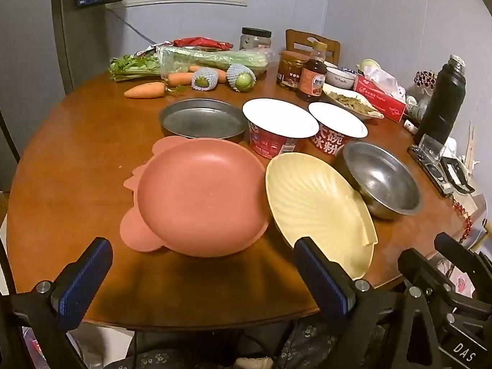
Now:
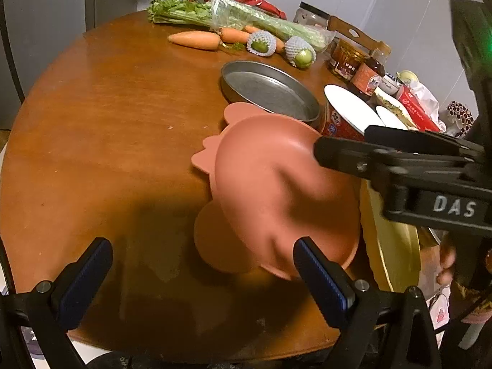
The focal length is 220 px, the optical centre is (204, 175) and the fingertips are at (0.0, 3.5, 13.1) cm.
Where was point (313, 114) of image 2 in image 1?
[243, 129]
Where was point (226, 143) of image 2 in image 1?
[148, 171]
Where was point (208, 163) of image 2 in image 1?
[133, 187]
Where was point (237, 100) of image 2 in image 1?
[169, 136]
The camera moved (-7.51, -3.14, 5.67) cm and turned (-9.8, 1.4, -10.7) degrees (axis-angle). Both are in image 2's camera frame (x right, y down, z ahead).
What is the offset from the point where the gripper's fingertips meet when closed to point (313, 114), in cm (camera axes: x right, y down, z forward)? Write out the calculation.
In image 1: (243, 129)
Lens distortion: too large to triangulate
Depth ≈ 26.0 cm
Right of the camera ≈ 14.5 cm
Down from the camera ≈ -8.2 cm
From the fingertips = (right, down, depth) − fingertips = (14.5, -8.2, 26.0) − (0.0, 3.5, 13.1) = (14.5, -11.7, 12.9) cm
Between the fingers? no
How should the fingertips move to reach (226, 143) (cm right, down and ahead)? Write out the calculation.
In image 1: (148, 171)
Lens distortion: small
With the camera's turn undone = (148, 171) rotated by (9.8, -1.4, 10.7) degrees = (146, 122)
Disparity in x = 146 − 226 = -80 px
Pixels from centre = 146 − 204 = -58 px
Depth = (focal length × move right − pixels from centre × move ahead) / disparity = (220 × (-7.51) − (-58) × 5.67) / (-80) = (-1652.2 − (-328.86)) / (-80) = -1323.34 / (-80) = 16.5 cm
Right of the camera = (x − centre x) × depth / focal length = (226 − 204) × 16.5 / 220 = 1.6 cm
Down from the camera = (y − centre y) × depth / focal length = (143 − 175) × 16.5 / 220 = -2.4 cm
From the fingertips = (right, down, depth) − fingertips = (1.6, -2.4, 16.5) − (0.0, 3.5, 13.1) = (1.6, -5.9, 3.4) cm
Between the fingers? no
